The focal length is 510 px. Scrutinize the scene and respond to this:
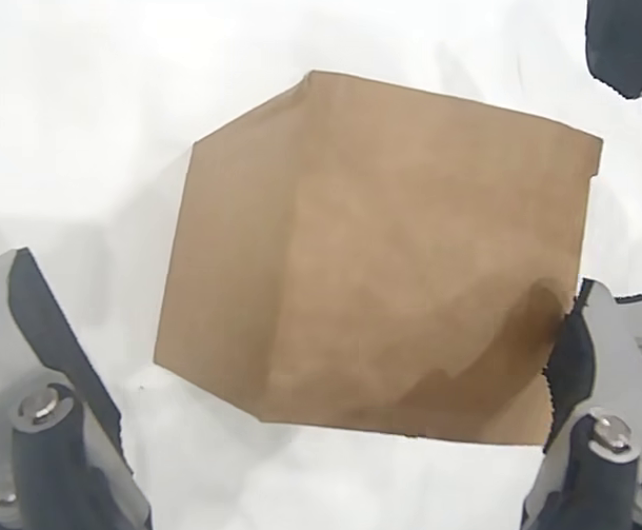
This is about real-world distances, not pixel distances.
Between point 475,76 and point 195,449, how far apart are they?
22.5 cm

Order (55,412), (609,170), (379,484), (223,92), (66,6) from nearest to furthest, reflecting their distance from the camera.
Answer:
(55,412) → (66,6) → (223,92) → (379,484) → (609,170)

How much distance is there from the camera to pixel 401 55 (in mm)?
233

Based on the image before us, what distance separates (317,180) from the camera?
107 mm

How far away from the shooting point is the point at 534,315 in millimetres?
117

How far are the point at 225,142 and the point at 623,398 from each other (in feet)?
0.387

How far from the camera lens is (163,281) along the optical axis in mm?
170

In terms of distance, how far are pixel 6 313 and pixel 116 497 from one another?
0.039m

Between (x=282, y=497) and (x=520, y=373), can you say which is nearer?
(x=520, y=373)

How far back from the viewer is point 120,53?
6.41 inches

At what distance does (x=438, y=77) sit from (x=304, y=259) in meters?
0.181

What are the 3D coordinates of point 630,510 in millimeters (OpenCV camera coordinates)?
(45, 36, 71)

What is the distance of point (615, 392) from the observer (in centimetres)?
8.6

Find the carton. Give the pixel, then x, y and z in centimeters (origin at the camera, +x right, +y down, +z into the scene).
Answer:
[380,258], at (1.3, -0.1, 10.7)

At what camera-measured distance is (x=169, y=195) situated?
0.562ft

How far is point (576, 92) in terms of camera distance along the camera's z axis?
0.323 m

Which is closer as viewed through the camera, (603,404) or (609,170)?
(603,404)

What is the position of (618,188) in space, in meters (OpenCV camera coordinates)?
(0.214, -0.055, 0.354)
